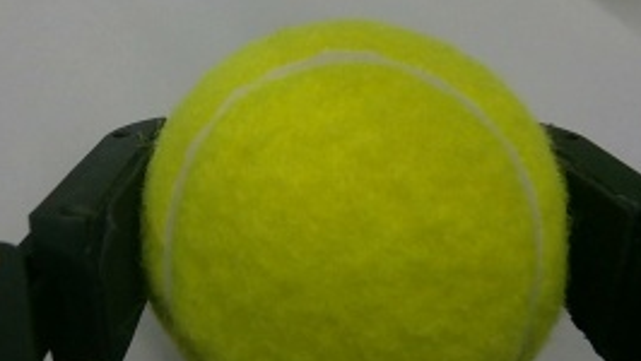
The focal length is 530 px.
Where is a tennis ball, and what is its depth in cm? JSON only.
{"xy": [355, 198], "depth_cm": 6.0}
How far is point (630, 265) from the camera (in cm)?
6.8
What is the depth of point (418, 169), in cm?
6.1
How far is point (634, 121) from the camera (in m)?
0.154
